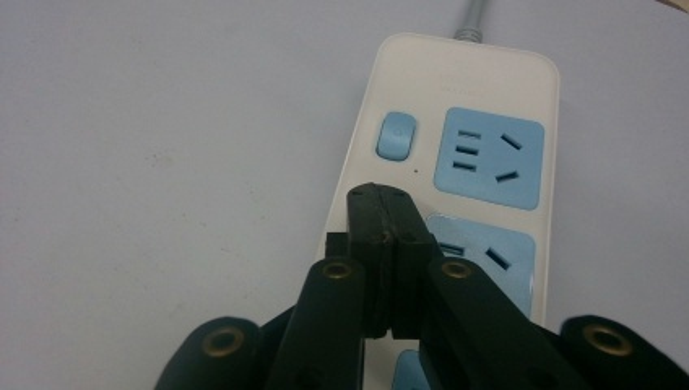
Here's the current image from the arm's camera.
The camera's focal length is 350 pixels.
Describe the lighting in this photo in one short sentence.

The lighting is rather dim and flat.

What's the distance from my viewpoint to the white power strip @ x=455, y=138 in cm? Digits only.

12.3

Please verify whether the lens is less than 9.8 centimetres from the point at x=114, y=342. Yes or no?

no

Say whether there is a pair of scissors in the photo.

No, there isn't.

The little blue button @ x=395, y=135 and the point at x=108, y=259: which one is nearer to the camera?

little blue button @ x=395, y=135

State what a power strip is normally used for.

It lets several electrical devices be plugged in to one power supply.

